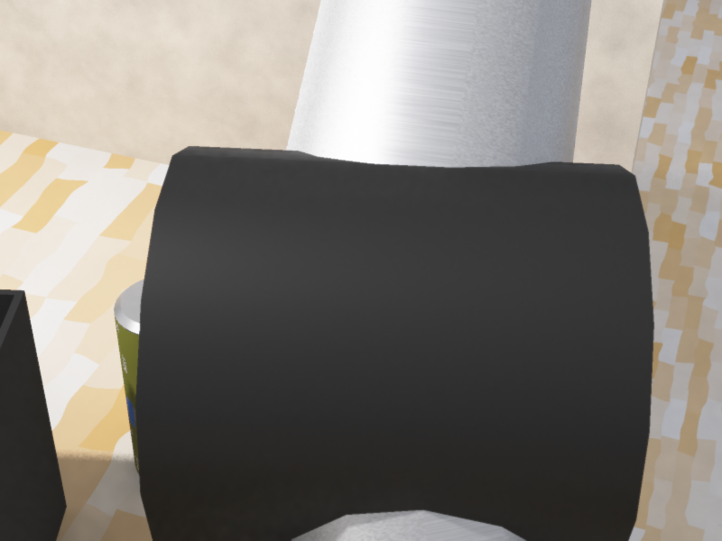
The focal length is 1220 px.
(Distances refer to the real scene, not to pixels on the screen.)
How far is the point at [116, 369] located from the point at [131, 412]? Roughly is fine.
Answer:
123 mm
The point at [209, 353] closer than 90 mm to the lens?
Answer:
no
What's the depth to the point at [240, 536]? Roughly is fine.
Answer:
226 mm
I want to know how far the point at [533, 353] is from the camera. Roughly is fine.
Answer:
206 mm
Give me the depth of the point at [116, 369]. Roughly is fine.
Answer:
841 mm
What's the distance to the point at [41, 519] from the camera position? Roughly is fine.
Answer:
690 mm
